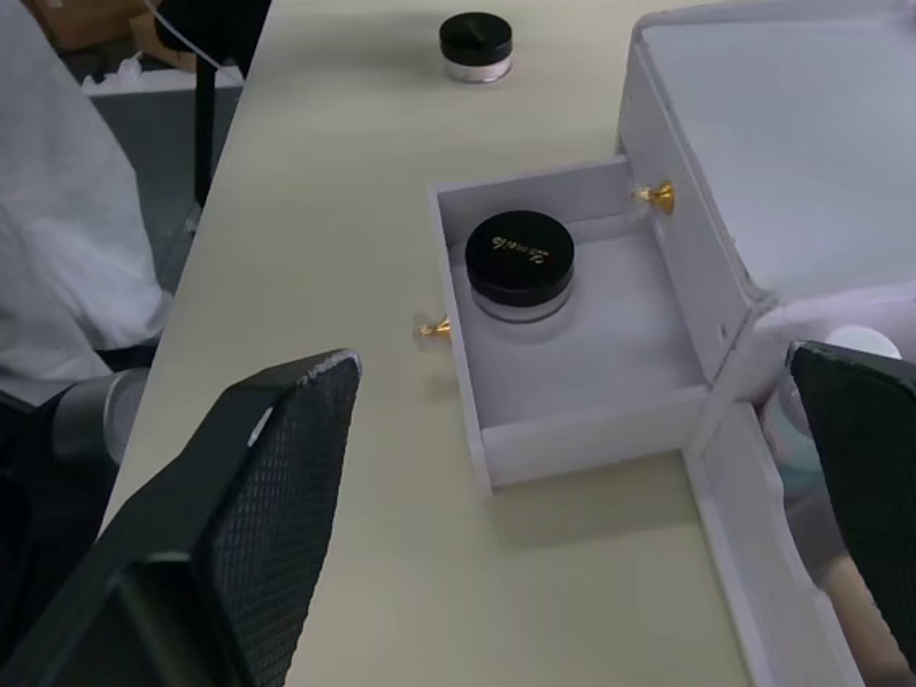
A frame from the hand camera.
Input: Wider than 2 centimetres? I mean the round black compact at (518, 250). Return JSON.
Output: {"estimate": true}
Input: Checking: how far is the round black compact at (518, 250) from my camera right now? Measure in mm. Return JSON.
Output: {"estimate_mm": 294}
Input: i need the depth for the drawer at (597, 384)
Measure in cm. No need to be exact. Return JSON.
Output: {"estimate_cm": 29}
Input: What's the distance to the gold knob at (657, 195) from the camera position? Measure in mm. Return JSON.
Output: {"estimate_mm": 256}
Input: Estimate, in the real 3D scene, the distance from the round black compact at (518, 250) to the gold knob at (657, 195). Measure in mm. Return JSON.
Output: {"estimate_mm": 70}
